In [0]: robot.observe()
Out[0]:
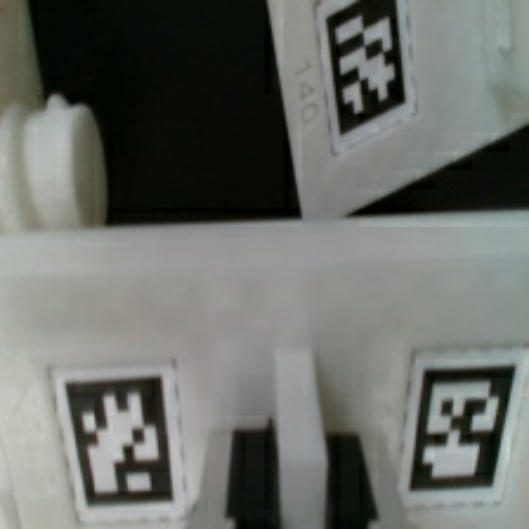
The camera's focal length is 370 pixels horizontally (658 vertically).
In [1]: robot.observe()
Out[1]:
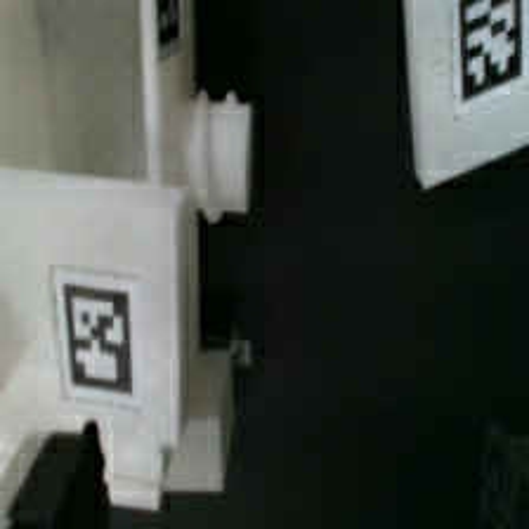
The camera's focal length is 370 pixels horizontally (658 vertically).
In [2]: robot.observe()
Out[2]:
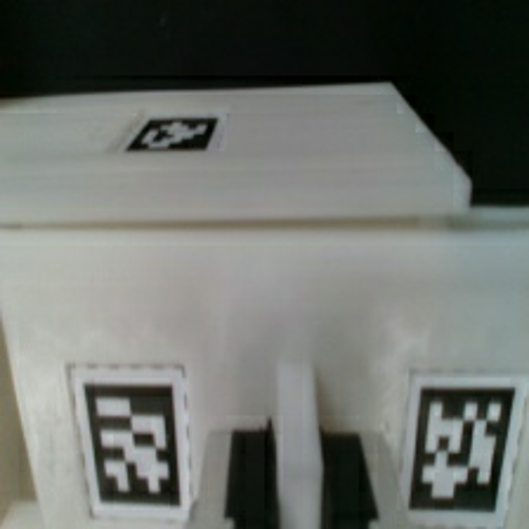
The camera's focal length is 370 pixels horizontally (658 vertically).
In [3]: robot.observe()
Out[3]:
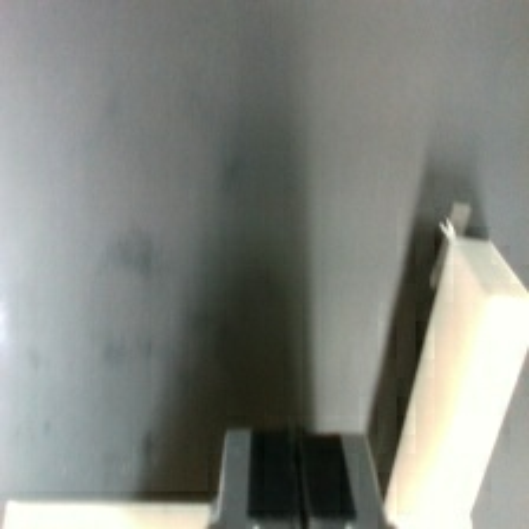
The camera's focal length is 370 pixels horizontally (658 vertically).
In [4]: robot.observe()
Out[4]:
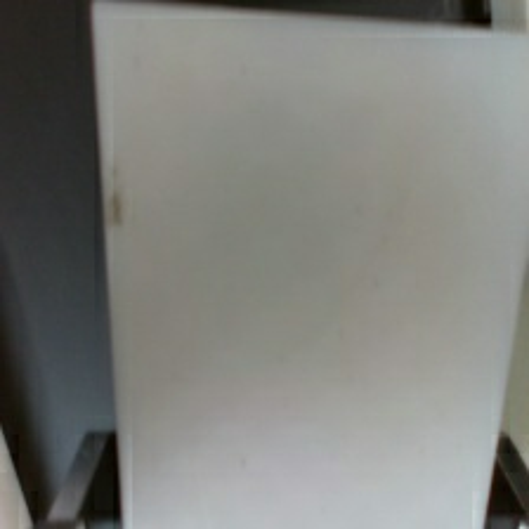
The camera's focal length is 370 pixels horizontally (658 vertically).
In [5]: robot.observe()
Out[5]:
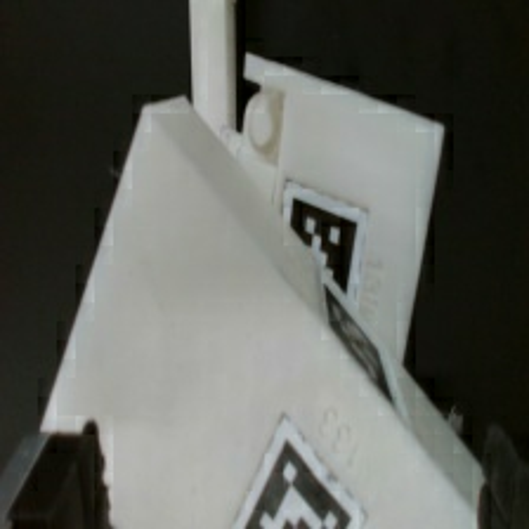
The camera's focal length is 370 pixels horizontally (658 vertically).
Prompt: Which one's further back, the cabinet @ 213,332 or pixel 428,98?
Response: Pixel 428,98.

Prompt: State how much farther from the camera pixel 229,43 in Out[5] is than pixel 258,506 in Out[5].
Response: ~13.2 centimetres.

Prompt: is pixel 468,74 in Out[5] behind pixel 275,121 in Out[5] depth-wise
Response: Yes.

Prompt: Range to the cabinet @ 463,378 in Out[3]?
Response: ~15.3 centimetres.

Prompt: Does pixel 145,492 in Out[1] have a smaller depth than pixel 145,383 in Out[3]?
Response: Yes.

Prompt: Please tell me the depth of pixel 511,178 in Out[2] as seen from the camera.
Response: ~12.7 centimetres.

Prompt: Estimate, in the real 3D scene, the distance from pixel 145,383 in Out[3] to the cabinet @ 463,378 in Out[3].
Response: ~13.7 centimetres.

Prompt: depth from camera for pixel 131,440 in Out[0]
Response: ~8.2 centimetres.

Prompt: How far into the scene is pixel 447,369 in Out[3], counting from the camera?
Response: ~16.3 centimetres.

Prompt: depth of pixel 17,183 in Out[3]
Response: ~13.7 centimetres.

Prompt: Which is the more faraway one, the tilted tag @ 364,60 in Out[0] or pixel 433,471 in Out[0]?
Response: The tilted tag @ 364,60 in Out[0].

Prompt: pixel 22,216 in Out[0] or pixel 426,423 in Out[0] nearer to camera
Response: Pixel 426,423 in Out[0].

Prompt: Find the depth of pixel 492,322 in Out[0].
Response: ~7.6 centimetres.

